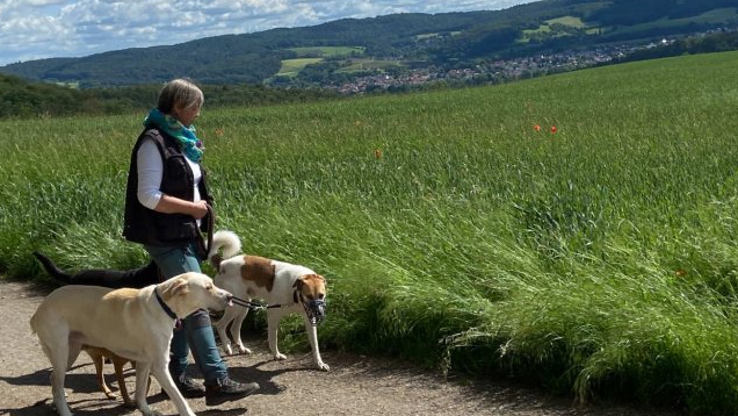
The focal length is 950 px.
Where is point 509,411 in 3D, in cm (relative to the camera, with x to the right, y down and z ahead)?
(88, 128, 596)

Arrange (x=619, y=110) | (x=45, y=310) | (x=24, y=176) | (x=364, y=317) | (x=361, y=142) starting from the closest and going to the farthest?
1. (x=45, y=310)
2. (x=364, y=317)
3. (x=24, y=176)
4. (x=361, y=142)
5. (x=619, y=110)

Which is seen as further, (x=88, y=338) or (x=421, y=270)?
(x=421, y=270)

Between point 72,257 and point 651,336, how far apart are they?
663 centimetres

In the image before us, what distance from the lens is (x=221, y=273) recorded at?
750 cm

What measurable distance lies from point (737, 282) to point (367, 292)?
2.80 metres

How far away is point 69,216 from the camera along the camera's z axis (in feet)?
38.8

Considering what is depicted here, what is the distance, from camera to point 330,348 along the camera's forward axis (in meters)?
7.70

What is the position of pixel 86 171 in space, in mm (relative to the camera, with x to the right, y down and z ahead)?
(-4459, -577, 15025)

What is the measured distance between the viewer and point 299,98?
60.2 metres

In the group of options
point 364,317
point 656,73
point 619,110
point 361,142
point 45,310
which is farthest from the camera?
point 656,73

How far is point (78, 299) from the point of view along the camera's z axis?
6.17m

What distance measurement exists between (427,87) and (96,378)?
67.9 m

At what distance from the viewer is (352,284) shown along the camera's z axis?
25.8 ft

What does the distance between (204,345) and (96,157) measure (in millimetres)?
10826

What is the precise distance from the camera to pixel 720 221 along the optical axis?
7.86m

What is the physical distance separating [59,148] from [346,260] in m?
11.6

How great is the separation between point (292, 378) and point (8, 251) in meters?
5.86

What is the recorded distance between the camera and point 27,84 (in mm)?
58681

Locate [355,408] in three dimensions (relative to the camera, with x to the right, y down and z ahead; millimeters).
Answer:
(-87, 1301, 6178)

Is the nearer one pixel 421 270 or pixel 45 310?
pixel 45 310

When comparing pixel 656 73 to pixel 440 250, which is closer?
pixel 440 250

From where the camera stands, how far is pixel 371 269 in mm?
7929
